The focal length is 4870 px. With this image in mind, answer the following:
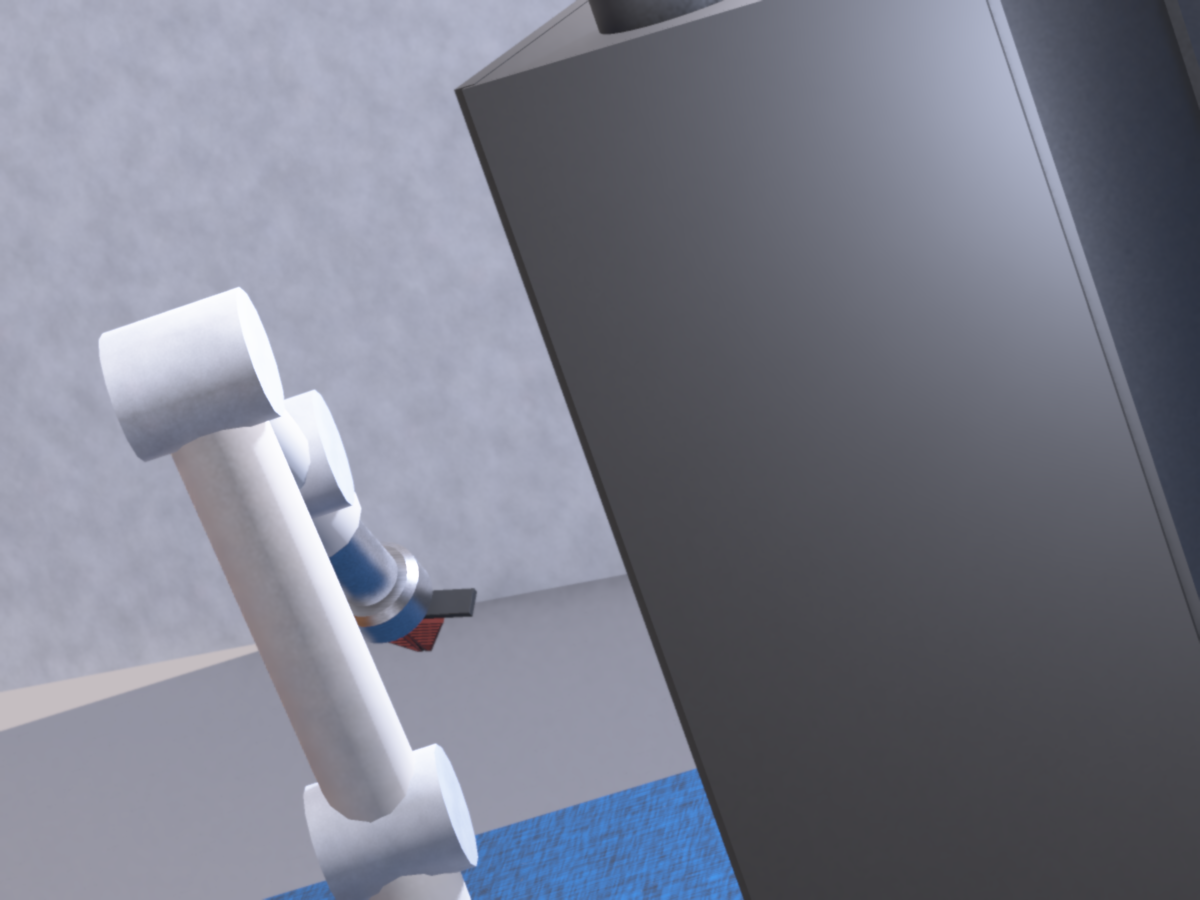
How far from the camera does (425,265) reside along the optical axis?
23.270 feet

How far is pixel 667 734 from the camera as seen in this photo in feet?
20.399

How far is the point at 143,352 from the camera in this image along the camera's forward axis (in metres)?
2.710

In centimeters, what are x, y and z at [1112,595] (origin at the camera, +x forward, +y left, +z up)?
(226.8, -23.9, -6.8)

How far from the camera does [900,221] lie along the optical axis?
2.242 metres

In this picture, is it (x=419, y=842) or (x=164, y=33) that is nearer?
(x=419, y=842)

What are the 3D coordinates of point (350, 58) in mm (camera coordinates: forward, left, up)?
(7027, 360, 565)

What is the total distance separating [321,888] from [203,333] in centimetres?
76.5

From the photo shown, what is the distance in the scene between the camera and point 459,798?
2.908 m

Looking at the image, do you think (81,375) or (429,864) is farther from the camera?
(81,375)

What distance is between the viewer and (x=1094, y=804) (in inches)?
90.69

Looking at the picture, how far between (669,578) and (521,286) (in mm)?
4701

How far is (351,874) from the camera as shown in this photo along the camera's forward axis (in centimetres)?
286.3

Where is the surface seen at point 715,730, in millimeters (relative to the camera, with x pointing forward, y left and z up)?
(2353, -56, -136)

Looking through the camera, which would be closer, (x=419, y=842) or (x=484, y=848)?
(x=419, y=842)

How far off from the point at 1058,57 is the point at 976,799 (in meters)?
0.356

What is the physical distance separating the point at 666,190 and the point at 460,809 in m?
0.719

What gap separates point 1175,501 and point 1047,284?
122 millimetres

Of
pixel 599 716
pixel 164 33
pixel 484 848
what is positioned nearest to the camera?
pixel 484 848

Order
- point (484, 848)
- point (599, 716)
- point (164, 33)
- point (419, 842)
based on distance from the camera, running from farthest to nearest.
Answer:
point (164, 33) → point (599, 716) → point (484, 848) → point (419, 842)

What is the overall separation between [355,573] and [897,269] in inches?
37.13

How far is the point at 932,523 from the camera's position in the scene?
7.494 feet

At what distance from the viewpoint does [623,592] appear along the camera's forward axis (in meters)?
7.014
